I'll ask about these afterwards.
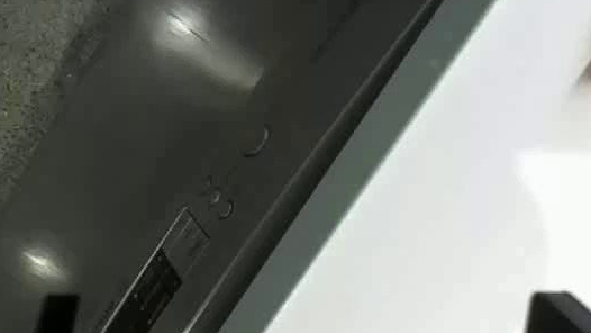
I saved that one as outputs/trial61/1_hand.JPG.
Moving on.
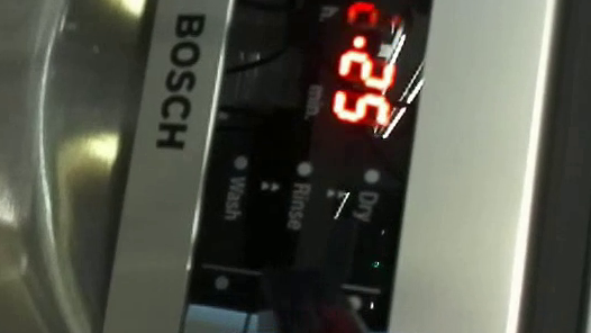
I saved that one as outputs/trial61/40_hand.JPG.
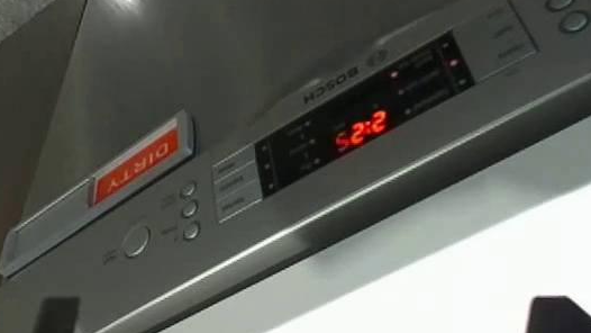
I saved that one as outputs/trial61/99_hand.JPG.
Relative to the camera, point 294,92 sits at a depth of 50.9cm.
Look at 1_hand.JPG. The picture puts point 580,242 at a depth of 45.6cm.
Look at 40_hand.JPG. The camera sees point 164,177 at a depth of 19.6cm.
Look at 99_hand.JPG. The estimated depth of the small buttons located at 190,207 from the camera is 48.2cm.
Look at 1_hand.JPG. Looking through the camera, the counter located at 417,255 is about 42.8cm away.
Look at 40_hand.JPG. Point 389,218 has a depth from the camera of 18.9cm.
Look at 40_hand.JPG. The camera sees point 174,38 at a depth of 20.3cm.
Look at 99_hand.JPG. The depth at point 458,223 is 38.2cm.
